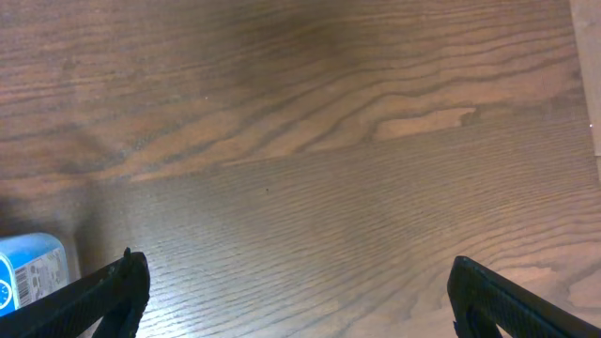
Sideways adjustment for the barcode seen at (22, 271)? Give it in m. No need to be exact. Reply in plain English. Maybe 0.17 m to the left.
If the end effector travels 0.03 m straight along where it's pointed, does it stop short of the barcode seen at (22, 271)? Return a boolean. true
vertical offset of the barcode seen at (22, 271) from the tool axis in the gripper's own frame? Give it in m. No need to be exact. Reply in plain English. It's 0.07 m down.
